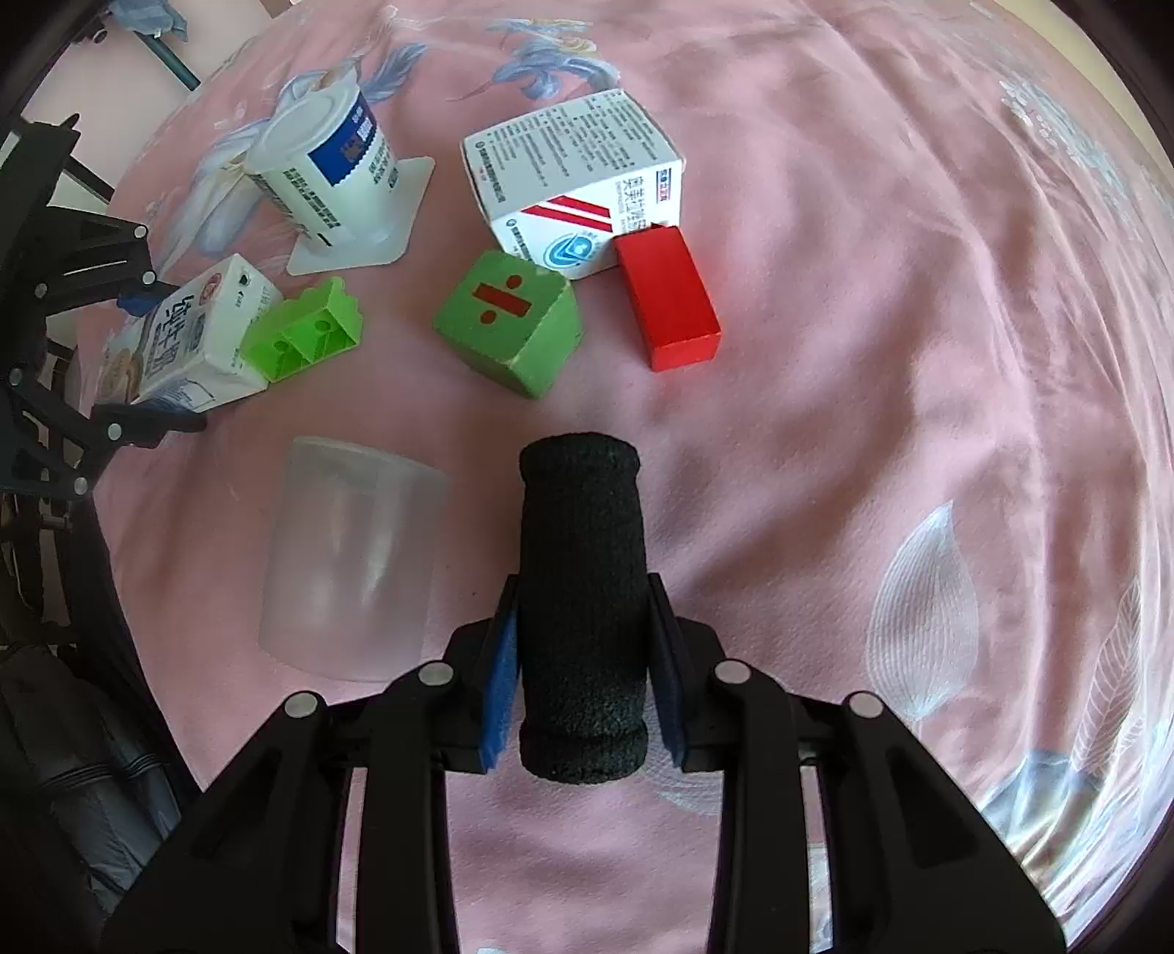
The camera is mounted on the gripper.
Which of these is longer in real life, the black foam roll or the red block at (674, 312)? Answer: The black foam roll
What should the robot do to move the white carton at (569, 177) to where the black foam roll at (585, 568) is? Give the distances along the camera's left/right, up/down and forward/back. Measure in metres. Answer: Right by 0.004 metres, down by 0.097 metres, back by 0.002 metres
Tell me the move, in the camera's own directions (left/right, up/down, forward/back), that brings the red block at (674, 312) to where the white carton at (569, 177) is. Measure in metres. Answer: Left by 0.028 metres, up by 0.033 metres, back by 0.017 metres
